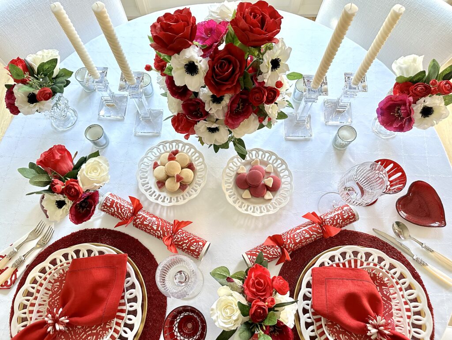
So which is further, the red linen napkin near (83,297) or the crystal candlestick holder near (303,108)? the crystal candlestick holder
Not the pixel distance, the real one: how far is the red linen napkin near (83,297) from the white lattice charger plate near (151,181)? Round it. 0.34 m
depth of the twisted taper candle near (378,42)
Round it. 1.07 m
